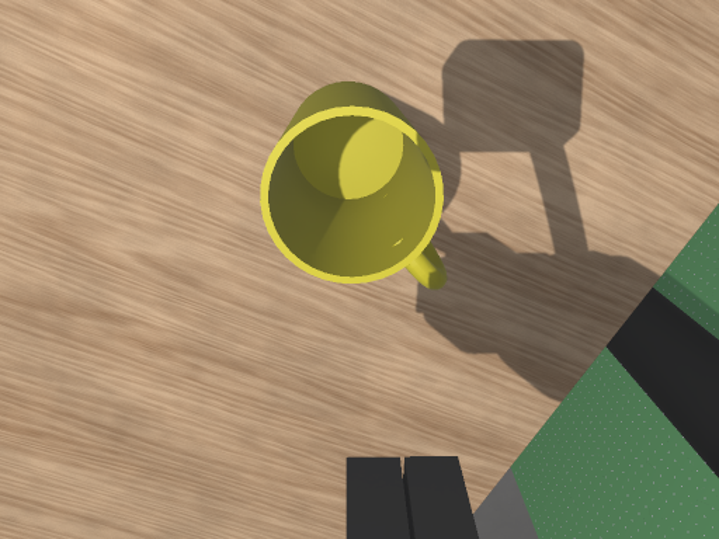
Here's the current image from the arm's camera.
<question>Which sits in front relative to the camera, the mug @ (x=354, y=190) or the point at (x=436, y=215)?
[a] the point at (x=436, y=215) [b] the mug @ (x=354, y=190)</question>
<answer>a</answer>
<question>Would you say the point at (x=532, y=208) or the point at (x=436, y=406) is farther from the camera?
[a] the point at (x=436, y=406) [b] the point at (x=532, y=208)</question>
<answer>a</answer>
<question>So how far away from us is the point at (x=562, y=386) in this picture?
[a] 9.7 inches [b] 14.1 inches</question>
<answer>b</answer>
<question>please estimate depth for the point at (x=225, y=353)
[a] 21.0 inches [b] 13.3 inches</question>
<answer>b</answer>
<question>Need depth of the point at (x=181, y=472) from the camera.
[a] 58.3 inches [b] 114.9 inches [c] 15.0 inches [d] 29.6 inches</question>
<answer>c</answer>
